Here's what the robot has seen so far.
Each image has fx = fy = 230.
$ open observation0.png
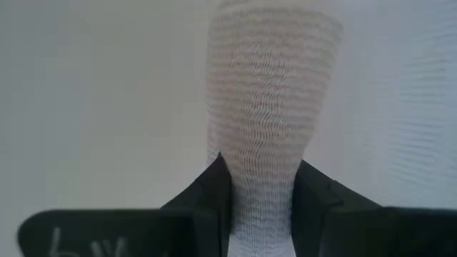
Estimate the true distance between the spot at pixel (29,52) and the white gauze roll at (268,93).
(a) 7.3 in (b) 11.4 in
a
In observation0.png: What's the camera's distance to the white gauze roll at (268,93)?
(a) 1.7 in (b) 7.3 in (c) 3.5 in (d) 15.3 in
c
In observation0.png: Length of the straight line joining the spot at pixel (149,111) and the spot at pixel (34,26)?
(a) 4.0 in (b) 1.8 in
a
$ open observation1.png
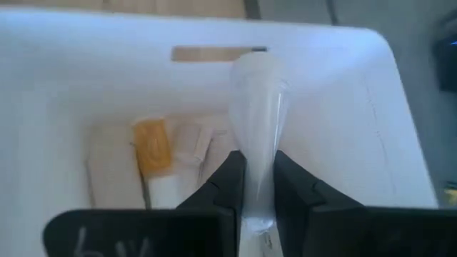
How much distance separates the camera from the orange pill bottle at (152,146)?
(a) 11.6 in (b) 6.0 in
a
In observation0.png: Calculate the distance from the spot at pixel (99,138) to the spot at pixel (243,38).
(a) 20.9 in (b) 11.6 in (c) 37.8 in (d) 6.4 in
d
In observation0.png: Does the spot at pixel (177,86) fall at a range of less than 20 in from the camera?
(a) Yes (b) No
a
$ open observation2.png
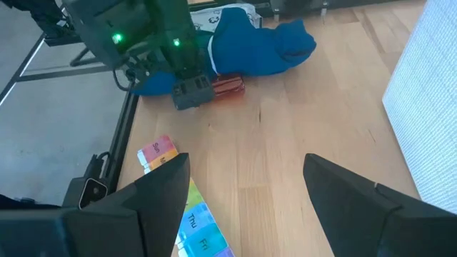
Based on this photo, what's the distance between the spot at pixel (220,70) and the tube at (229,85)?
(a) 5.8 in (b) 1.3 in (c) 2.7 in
b
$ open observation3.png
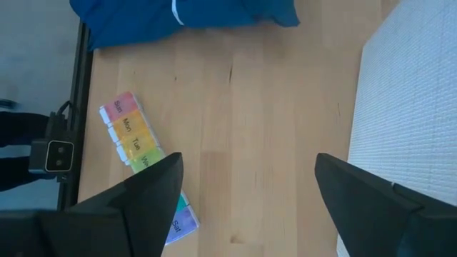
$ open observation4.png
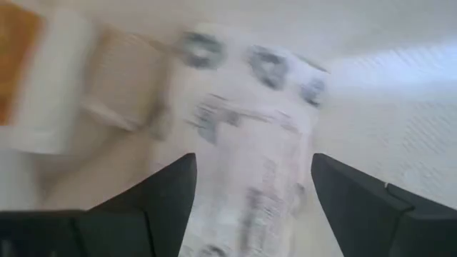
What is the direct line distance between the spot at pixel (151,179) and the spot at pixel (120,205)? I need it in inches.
0.7 in
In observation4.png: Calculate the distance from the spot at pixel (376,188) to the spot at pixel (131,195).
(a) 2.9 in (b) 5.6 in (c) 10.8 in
a
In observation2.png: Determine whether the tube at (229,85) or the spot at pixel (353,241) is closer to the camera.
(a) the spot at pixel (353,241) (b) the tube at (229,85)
a
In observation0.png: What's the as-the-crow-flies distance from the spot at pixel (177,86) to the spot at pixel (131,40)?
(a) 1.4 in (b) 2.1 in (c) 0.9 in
b
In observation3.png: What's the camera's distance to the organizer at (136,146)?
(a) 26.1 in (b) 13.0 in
b
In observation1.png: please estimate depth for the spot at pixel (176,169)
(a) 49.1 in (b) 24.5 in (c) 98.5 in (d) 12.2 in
d
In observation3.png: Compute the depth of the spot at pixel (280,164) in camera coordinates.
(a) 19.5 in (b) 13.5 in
b
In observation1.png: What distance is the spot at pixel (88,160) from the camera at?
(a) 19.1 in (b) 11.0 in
b
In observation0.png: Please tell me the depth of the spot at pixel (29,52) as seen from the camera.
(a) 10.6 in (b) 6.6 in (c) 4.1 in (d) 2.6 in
b
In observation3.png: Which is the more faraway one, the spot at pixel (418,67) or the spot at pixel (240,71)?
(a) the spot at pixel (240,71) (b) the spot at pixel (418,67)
a
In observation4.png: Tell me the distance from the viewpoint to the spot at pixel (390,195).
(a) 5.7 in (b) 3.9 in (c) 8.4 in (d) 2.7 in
d
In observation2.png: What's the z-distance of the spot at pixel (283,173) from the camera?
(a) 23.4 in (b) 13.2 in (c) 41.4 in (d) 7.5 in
b
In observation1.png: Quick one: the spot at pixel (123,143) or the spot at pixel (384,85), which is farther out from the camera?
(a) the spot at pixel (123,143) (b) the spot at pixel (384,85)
a
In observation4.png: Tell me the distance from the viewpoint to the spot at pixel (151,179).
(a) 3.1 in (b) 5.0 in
a
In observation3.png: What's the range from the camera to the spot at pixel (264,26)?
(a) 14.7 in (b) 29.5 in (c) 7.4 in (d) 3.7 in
a
